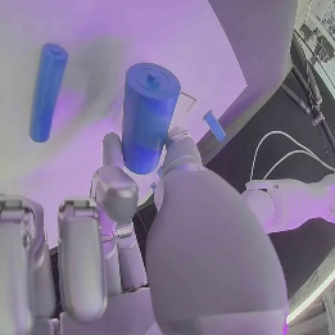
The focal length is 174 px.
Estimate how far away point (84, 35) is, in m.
0.08
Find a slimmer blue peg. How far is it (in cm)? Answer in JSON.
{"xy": [45, 90], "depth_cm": 7.6}
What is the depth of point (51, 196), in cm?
18.1
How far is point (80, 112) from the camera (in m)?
0.12
